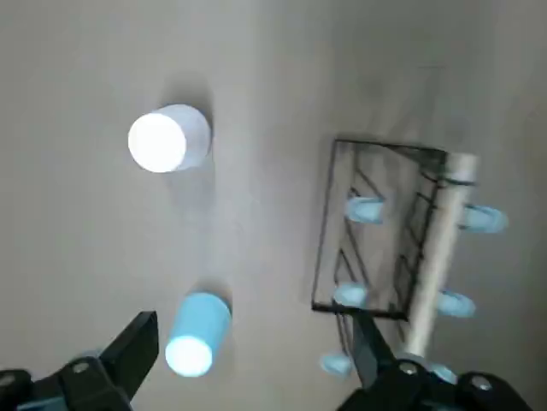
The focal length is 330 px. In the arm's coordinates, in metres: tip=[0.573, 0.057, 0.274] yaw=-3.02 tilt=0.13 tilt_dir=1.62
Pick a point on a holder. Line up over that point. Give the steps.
Holder: at (402, 232)
Where the gripper would land: (274, 194)
Error right in the image ~ 0.167 m
Error up in the image ~ -0.050 m
Image right, in the arm's axes = (cos(yaw), sin(yaw)) = (cos(-3.02), sin(-3.02)) = (-0.993, -0.121)
Image up, in the arm's axes = (-sin(yaw), cos(yaw)) = (0.121, -0.993)
Move = error right * image right + error up * image up = 0.167 * (-0.993, -0.121) + (-0.050) * (0.121, -0.993) = (-0.172, 0.029) m
Target = tip + move = (0.573, 0.057) + (-0.172, 0.029) = (0.401, 0.086) m
Distance to move = sqrt((-0.172)**2 + 0.029**2) = 0.174 m
Lined up before moving (within 0.02 m)? 0.174 >= 0.02, so no
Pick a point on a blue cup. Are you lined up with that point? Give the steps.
Blue cup: at (199, 334)
Where the gripper would land: (274, 194)
Error right in the image ~ -0.086 m
Error up in the image ~ -0.149 m
Image right, in the arm's axes = (cos(yaw), sin(yaw)) = (cos(-3.02), sin(-3.02)) = (-0.993, -0.121)
Image up, in the arm's axes = (-sin(yaw), cos(yaw)) = (0.121, -0.993)
Move = error right * image right + error up * image up = -0.086 * (-0.993, -0.121) + (-0.149) * (0.121, -0.993) = (0.067, 0.158) m
Target = tip + move = (0.573, 0.057) + (0.067, 0.158) = (0.640, 0.215) m
Distance to move = sqrt(0.067**2 + 0.158**2) = 0.172 m
Lined up (within 0.02 m)? 0.172 >= 0.02, so no
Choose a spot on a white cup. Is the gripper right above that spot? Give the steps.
White cup: at (167, 139)
Where the gripper would land: (274, 194)
Error right in the image ~ -0.101 m
Error up in the image ~ 0.075 m
Image right, in the arm's axes = (cos(yaw), sin(yaw)) = (cos(-3.02), sin(-3.02)) = (-0.993, -0.121)
Image up, in the arm's axes = (-sin(yaw), cos(yaw)) = (0.121, -0.993)
Move = error right * image right + error up * image up = -0.101 * (-0.993, -0.121) + 0.075 * (0.121, -0.993) = (0.109, -0.062) m
Target = tip + move = (0.573, 0.057) + (0.109, -0.062) = (0.682, -0.005) m
Distance to move = sqrt(0.109**2 + (-0.062)**2) = 0.125 m
Lined up (within 0.02 m)? 0.125 >= 0.02, so no
